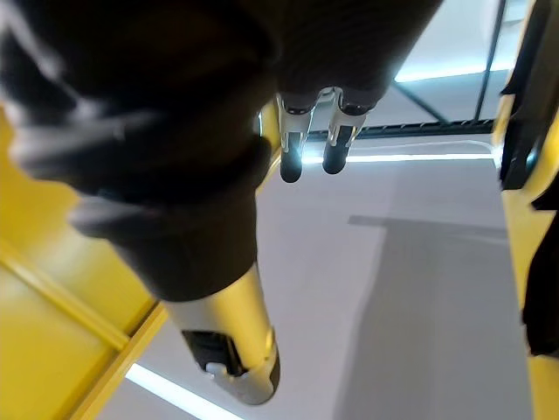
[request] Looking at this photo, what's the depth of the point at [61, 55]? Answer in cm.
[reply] 3.4 centimeters
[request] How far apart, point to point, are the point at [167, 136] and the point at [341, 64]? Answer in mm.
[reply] 47 millimeters
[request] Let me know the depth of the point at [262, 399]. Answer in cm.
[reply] 9.8 centimeters
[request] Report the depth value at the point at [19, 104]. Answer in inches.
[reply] 1.6 inches
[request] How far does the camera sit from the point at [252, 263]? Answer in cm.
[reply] 6.6 centimeters
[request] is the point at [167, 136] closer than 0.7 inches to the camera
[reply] nope
